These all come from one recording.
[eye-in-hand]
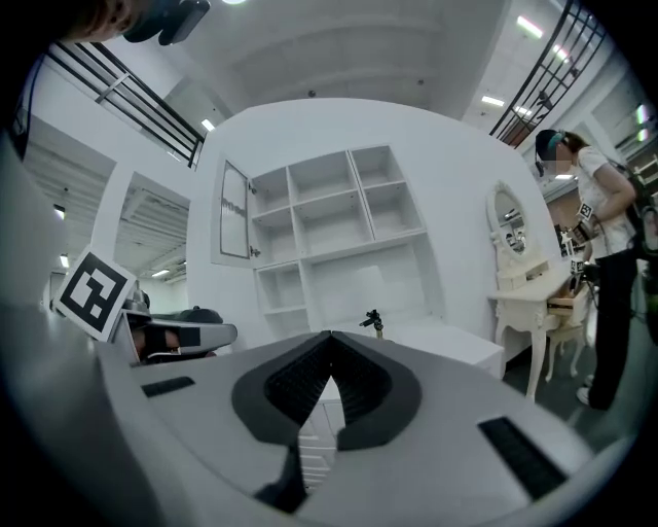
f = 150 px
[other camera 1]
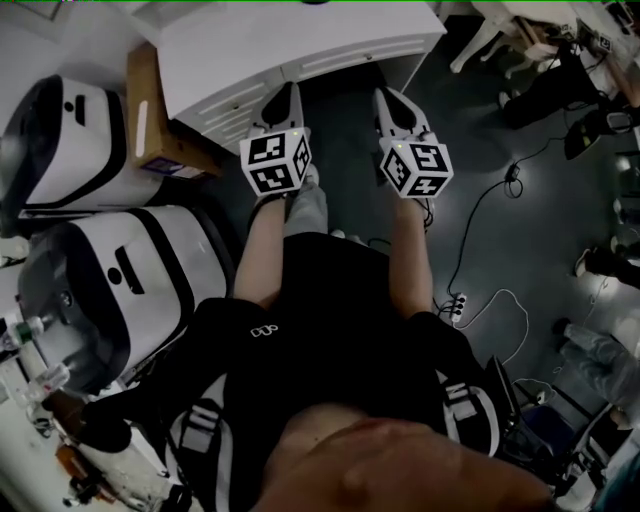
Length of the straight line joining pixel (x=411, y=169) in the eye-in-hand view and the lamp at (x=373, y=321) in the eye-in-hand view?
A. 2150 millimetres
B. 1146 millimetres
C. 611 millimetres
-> B
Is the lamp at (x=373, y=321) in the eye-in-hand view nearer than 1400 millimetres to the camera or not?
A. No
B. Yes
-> B
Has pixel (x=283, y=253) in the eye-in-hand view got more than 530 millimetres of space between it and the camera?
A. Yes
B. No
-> A
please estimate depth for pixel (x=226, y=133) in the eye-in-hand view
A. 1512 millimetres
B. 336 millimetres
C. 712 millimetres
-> A
